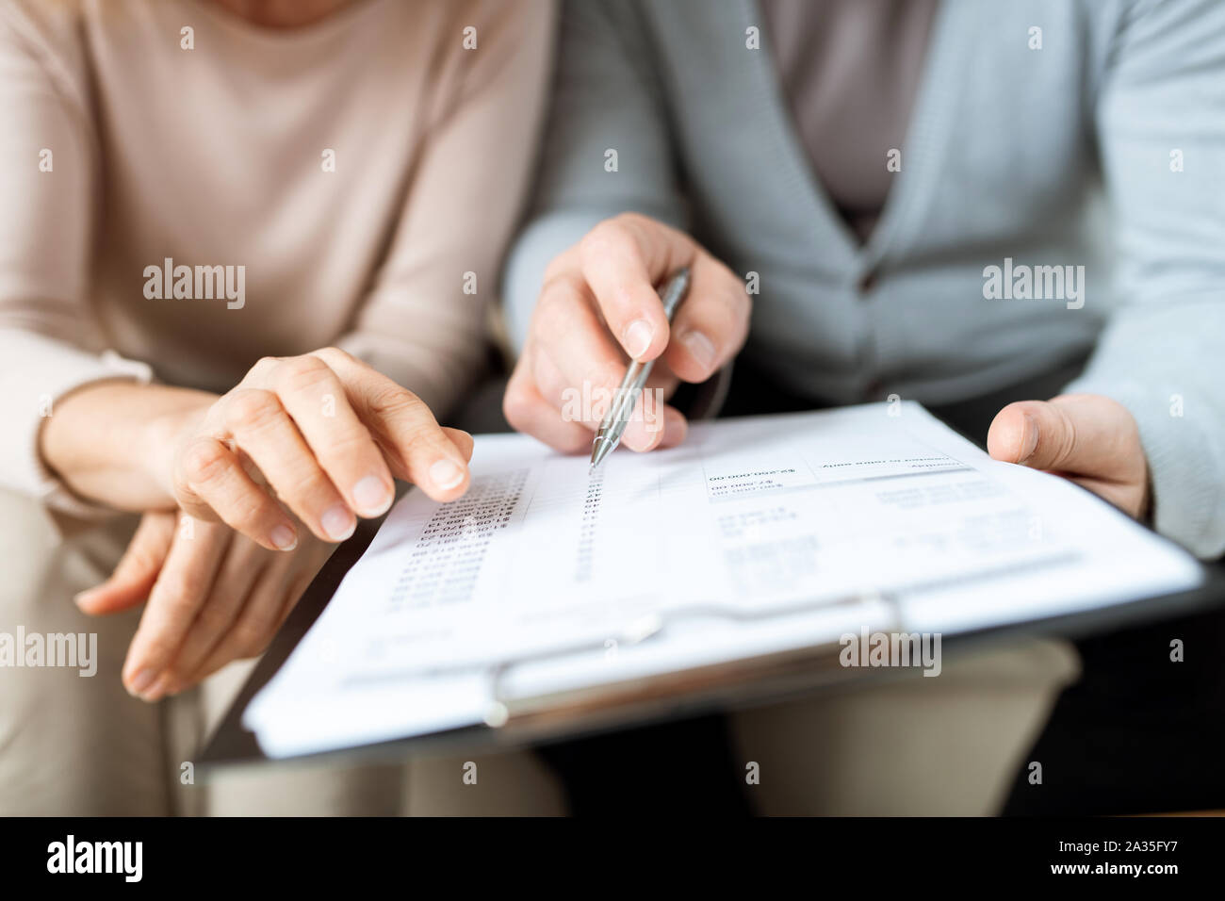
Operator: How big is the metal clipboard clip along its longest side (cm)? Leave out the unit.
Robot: 9.2
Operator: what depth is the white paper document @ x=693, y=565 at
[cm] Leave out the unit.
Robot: 21.7
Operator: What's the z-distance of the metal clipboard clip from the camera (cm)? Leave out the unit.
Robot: 19.0
